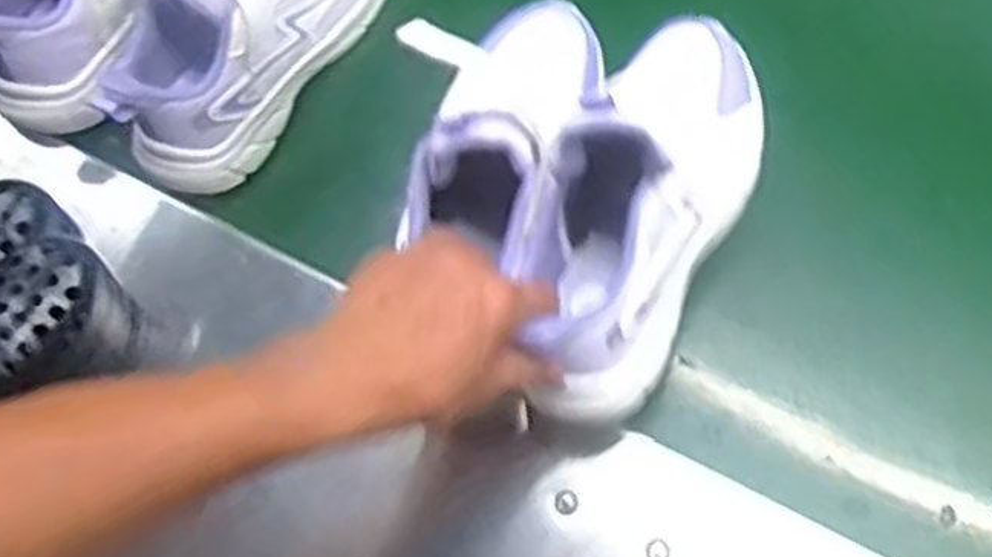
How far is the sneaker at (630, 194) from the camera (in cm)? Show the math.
Edges: (724, 26), (537, 412)
True size parallel to the image plane ≈ 23.8 cm
Apparent size = √((724 - 537)² + (412 - 26)²) = 429 px
Focal length ≈ 1060 px
Depth = focal length × true size / apparent size = 1060 × 23.8 / 429 = 58.8 cm
